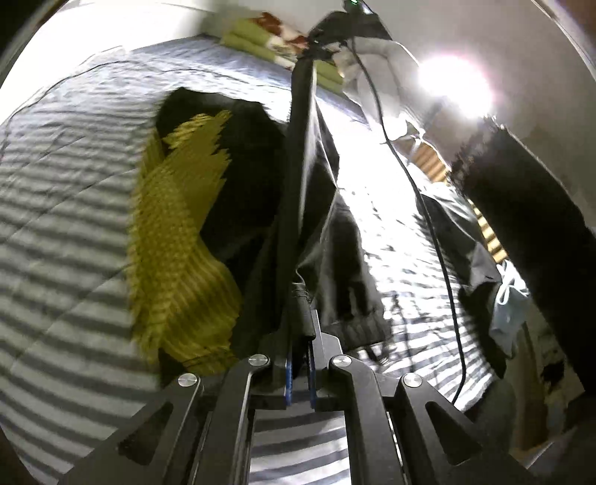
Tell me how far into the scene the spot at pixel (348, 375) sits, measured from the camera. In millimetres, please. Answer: The camera is 68mm from the spot at pixel (348, 375).
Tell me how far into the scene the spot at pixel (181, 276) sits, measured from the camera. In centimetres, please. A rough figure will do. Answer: 16cm or so.
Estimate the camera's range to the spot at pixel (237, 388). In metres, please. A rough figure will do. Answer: Somewhere near 0.06m.
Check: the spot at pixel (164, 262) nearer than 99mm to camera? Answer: No.
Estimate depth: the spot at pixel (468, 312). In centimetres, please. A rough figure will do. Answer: About 48cm from the camera.
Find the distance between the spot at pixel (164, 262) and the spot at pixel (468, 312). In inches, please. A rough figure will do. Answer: Straight line: 26in.
